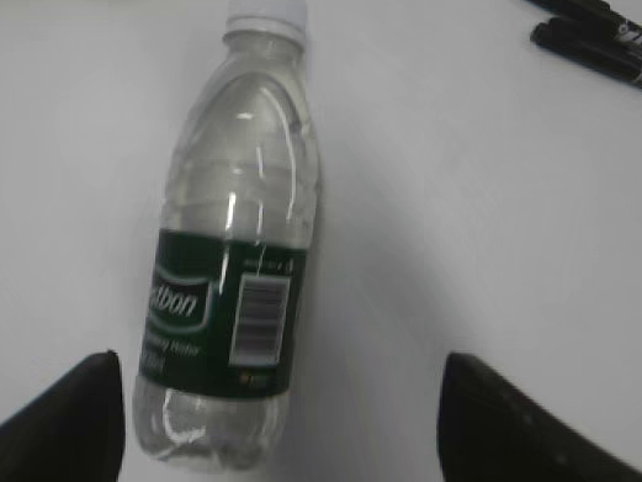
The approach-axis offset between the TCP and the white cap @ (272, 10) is 6.1 inches.
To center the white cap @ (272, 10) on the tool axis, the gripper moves 0.0 inches left and 2.9 inches up.
